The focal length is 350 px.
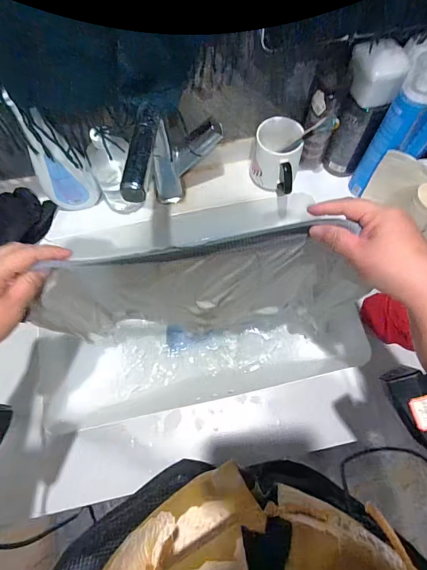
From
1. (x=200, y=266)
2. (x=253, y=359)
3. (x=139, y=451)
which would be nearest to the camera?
(x=200, y=266)

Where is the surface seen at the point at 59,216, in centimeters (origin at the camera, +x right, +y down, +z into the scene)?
(-28.7, -12.7, 65.5)

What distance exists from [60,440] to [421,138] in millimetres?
728

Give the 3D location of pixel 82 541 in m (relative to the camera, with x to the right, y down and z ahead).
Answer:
(-0.136, 0.267, 0.367)

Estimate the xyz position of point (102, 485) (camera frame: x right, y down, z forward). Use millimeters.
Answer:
(-165, 296, 521)

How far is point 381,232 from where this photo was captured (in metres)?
0.315

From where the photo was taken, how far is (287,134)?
24.80 inches

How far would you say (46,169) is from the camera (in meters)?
0.566

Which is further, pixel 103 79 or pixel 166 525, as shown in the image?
pixel 103 79

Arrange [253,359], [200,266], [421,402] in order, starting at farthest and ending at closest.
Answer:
[253,359] → [200,266] → [421,402]

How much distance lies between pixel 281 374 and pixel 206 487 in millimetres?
326

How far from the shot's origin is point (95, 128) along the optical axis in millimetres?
510

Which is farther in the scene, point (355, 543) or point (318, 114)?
point (318, 114)

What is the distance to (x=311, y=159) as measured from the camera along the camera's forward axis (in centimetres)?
68.8

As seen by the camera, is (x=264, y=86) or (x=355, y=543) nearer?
(x=355, y=543)

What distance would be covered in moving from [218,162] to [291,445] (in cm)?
52.2

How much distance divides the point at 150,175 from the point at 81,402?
16.33 inches

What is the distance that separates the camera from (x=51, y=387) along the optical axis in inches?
22.27

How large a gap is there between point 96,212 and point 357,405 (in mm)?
564

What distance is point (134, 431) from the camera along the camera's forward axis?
545 mm

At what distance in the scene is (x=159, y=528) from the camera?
1.013 ft

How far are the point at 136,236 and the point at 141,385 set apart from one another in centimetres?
28.5

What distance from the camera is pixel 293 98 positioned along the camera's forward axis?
1.970 ft
